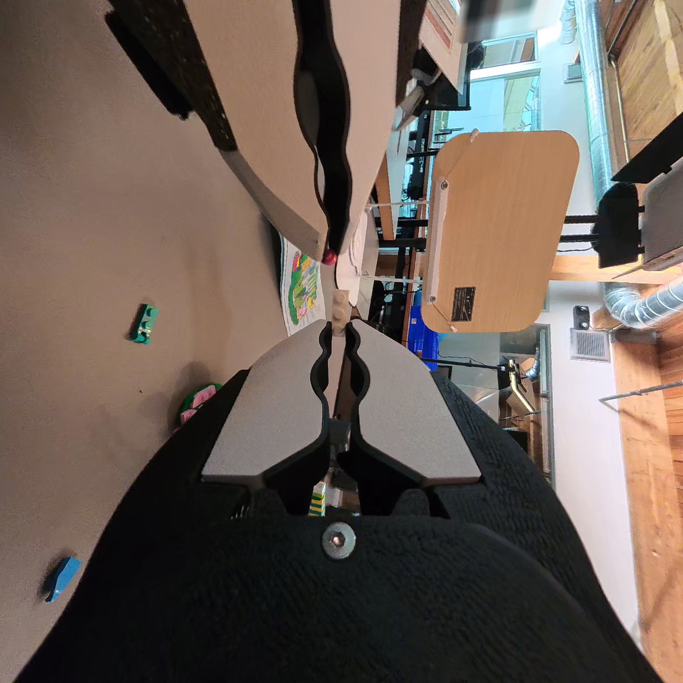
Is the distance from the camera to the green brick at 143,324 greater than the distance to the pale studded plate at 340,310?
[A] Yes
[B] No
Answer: A
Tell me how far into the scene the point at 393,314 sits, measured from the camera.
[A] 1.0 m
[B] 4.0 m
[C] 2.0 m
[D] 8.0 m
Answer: C
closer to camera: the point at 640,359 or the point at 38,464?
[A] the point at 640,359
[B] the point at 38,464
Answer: B
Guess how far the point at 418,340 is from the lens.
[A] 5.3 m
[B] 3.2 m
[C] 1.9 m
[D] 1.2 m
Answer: C
